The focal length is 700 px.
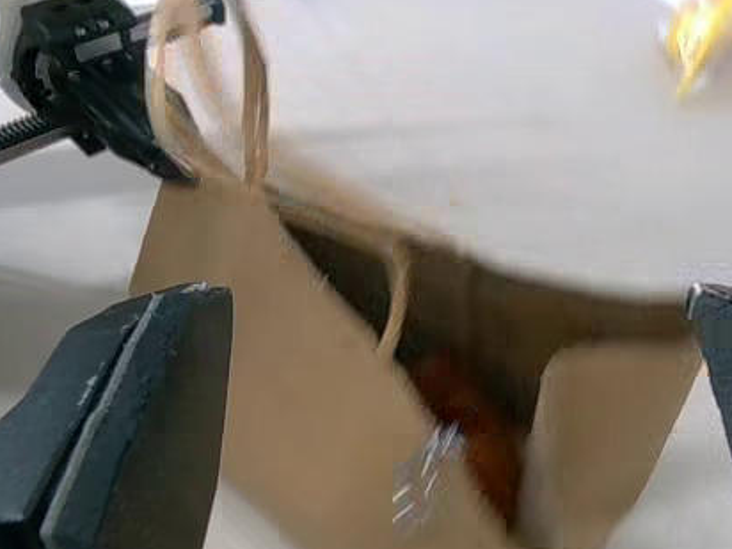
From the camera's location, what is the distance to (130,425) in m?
0.06

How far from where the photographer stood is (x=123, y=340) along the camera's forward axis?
0.246ft

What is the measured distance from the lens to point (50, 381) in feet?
0.23

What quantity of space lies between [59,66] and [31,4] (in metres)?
0.03

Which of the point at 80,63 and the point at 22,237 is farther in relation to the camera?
the point at 22,237

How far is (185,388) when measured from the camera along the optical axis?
0.08m

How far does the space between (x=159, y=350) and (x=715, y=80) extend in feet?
2.06

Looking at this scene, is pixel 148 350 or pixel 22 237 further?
pixel 22 237

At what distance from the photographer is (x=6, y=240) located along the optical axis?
402 millimetres

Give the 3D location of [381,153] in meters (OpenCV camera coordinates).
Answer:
(0.011, -0.084, 0.483)

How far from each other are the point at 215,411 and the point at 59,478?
0.03 m

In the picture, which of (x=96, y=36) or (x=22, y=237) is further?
(x=22, y=237)

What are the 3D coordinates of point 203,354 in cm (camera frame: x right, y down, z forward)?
(-2.0, 1.0, 8.7)

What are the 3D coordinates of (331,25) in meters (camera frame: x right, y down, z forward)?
(-0.032, -0.234, 0.647)

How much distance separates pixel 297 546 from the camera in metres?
0.26

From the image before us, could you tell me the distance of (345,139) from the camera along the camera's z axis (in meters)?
0.49

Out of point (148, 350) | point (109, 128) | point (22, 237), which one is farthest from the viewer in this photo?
point (22, 237)

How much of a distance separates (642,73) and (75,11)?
0.48 m

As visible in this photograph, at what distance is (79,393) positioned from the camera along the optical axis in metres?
0.07

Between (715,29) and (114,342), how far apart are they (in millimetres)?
618

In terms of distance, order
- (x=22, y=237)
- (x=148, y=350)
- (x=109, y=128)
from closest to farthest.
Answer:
(x=148, y=350)
(x=109, y=128)
(x=22, y=237)

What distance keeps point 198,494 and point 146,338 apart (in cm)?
2.1

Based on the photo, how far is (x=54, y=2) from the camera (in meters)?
0.28
